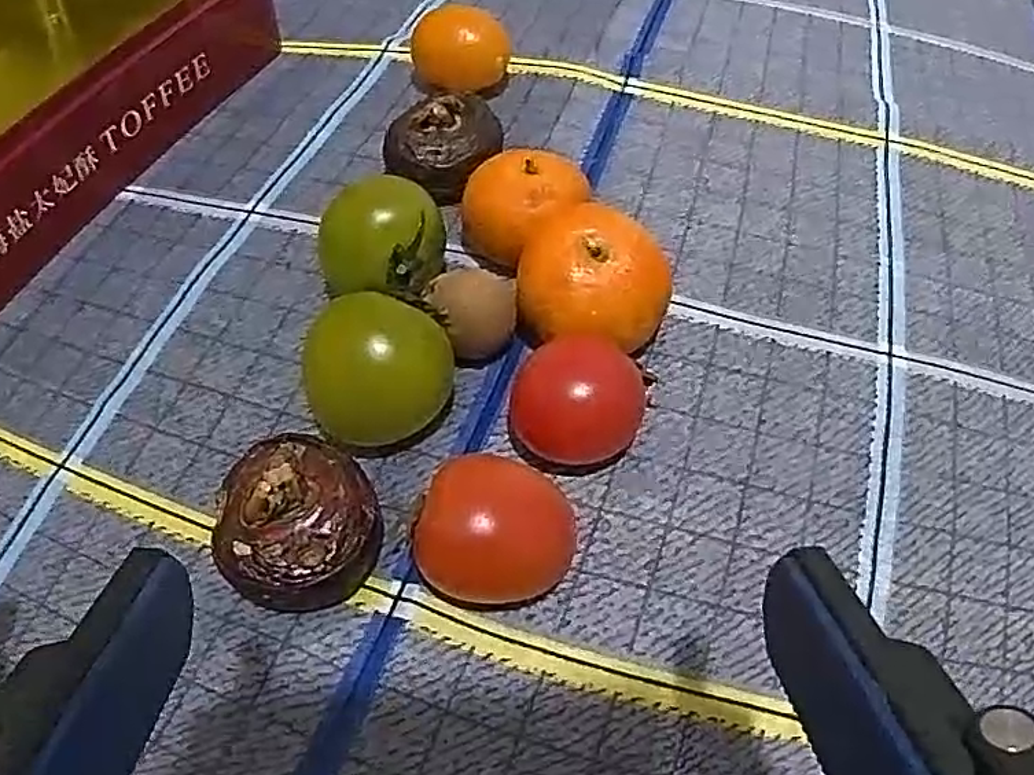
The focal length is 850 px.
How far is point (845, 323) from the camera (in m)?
0.23
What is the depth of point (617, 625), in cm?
17.3
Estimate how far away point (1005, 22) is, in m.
0.36
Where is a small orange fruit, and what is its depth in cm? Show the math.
Location: (511, 193)
Endpoints: (466, 243), (562, 155)
Apparent size = sqrt((562 - 466)^2 + (243 - 155)^2) = 130 px
Actual size ≈ 3.8 cm
Distance from the camera = focal length * actual size / apparent size = 850 * 3.8 / 130 = 24.8 cm
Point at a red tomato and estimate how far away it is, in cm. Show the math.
Location: (580, 390)
Endpoints: (510, 400), (644, 400)
Apparent size = 644 - 510 = 134 px
Actual size ≈ 3.1 cm
Distance from the camera = focal length * actual size / apparent size = 850 * 3.1 / 134 = 19.7 cm
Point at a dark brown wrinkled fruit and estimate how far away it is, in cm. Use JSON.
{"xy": [297, 533], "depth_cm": 17.1}
